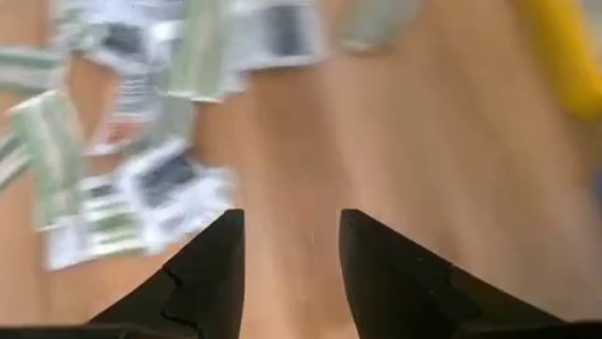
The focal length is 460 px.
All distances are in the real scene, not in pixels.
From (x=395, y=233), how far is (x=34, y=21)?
0.315 metres

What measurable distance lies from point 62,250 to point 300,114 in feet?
0.516

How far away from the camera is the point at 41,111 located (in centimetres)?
27.1

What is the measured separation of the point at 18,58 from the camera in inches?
11.43

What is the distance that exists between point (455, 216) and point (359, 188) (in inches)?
1.85

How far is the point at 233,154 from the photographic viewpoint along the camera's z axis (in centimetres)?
25.1

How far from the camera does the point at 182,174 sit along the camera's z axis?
24.6cm

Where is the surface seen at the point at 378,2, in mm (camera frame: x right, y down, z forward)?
(43, -94, 255)

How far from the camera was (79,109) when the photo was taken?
27.2 cm

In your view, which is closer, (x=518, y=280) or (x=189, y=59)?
(x=518, y=280)

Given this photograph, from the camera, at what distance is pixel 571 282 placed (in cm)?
21.1

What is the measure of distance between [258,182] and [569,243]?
0.484 ft

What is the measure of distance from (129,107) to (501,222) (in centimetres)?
21.1

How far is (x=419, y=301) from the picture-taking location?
0.223 ft

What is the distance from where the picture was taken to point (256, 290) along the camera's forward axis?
0.232 metres

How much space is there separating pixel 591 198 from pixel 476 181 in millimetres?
48

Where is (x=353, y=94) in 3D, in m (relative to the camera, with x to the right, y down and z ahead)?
(0.028, -0.041, 0.248)

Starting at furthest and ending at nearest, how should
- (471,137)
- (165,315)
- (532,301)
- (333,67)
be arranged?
1. (333,67)
2. (471,137)
3. (532,301)
4. (165,315)

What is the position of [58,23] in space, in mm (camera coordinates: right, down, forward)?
(-166, -100, 287)

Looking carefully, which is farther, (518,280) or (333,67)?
(333,67)

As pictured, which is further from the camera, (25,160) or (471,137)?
(25,160)

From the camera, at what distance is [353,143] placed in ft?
0.792

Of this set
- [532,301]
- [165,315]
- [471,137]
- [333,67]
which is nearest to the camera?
[165,315]
